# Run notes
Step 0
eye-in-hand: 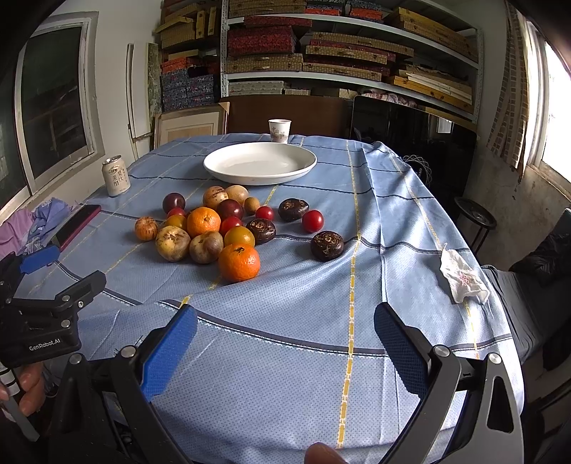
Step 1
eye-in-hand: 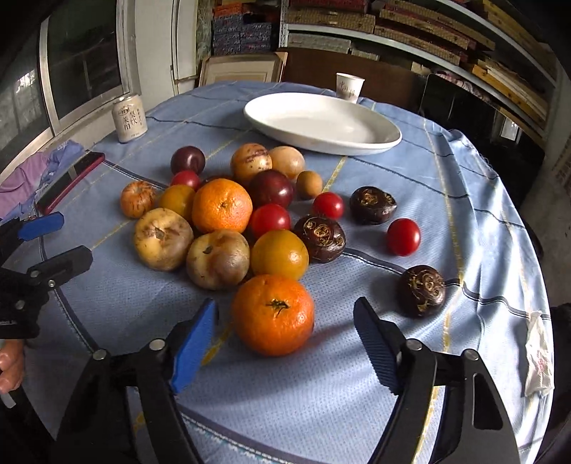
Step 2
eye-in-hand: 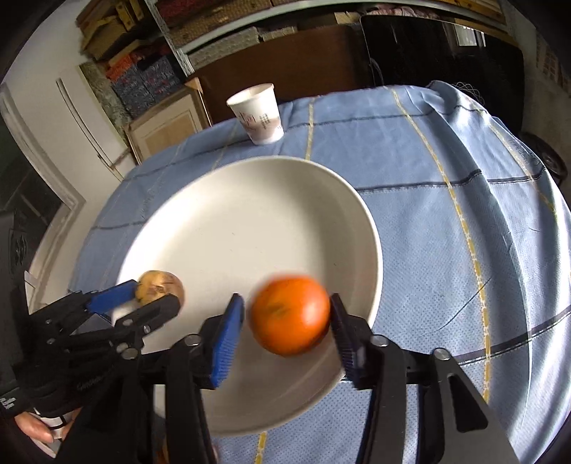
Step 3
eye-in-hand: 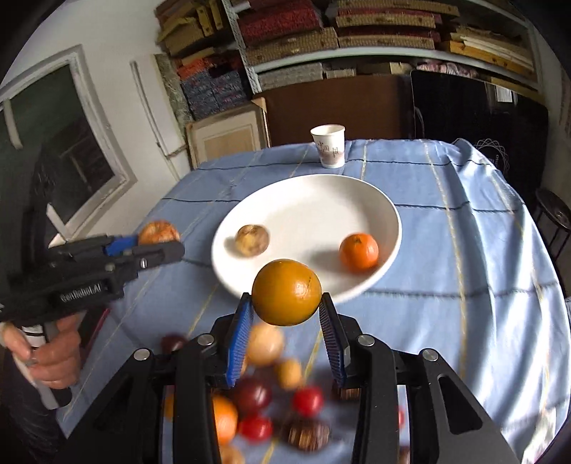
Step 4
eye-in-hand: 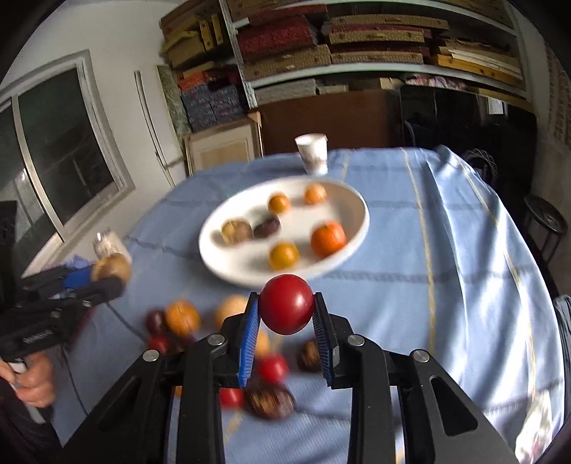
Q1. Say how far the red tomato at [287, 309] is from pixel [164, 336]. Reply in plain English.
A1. About 199 mm apart.

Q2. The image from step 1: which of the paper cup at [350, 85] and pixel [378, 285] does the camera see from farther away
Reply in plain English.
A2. The paper cup at [350, 85] is deeper.

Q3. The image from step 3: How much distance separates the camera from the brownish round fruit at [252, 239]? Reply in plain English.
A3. Roughly 283 mm from the viewpoint.

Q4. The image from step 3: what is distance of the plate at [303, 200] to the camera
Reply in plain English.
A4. I'd estimate 373 mm.

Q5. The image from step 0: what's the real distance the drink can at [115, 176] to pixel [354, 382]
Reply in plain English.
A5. Best guess: 581 mm.

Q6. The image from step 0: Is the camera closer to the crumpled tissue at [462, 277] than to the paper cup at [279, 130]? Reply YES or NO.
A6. YES

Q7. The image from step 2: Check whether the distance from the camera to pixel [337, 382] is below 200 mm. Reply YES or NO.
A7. YES

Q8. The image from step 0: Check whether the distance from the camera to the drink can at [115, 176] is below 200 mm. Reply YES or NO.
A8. NO

